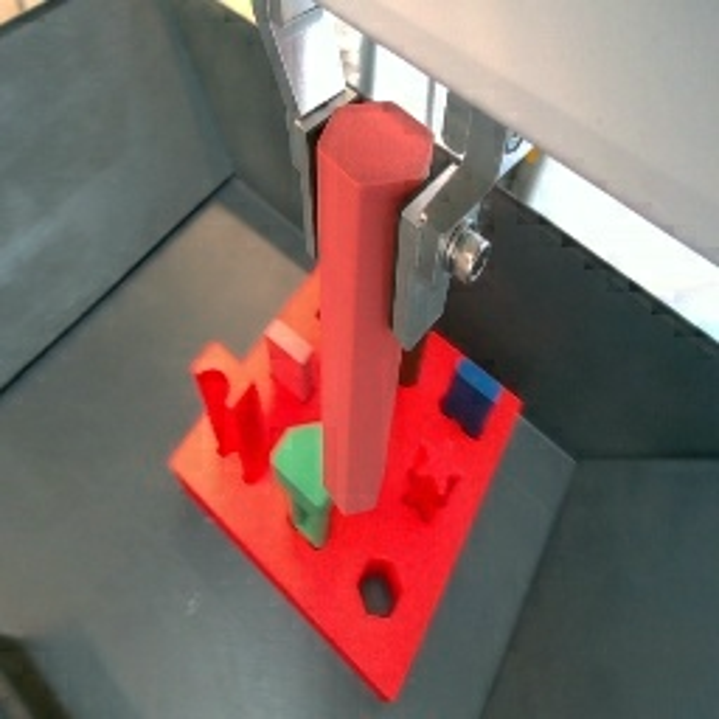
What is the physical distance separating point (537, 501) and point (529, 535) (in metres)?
0.03

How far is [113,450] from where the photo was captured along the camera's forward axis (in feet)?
1.40

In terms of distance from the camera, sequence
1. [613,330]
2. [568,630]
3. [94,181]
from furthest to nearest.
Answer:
[94,181], [613,330], [568,630]

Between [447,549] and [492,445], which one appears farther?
[492,445]

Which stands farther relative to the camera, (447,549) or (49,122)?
(49,122)

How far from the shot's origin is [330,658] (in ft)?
1.20

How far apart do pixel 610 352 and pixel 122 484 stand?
45.8 cm

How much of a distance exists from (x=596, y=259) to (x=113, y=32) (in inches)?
21.34

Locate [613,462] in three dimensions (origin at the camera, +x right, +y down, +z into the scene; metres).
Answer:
(0.253, 0.074, 0.420)

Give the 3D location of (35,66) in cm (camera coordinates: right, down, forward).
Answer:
(-33.0, -23.0, 45.4)

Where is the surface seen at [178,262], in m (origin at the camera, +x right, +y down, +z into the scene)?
(-0.208, -0.087, 0.524)

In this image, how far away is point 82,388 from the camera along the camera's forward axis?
450 millimetres

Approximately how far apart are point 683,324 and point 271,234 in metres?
0.43

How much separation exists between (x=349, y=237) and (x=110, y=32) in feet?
1.72

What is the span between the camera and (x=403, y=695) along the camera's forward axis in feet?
1.17

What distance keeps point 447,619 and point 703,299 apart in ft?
0.95

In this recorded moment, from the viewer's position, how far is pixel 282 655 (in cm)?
36.4

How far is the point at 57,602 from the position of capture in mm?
370

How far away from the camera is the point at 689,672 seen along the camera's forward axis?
28.6 centimetres

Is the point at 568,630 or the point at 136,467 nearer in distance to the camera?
the point at 568,630

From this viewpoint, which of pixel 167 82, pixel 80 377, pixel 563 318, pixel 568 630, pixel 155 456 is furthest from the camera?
pixel 167 82

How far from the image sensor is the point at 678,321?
344 millimetres

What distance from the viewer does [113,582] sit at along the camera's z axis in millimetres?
378
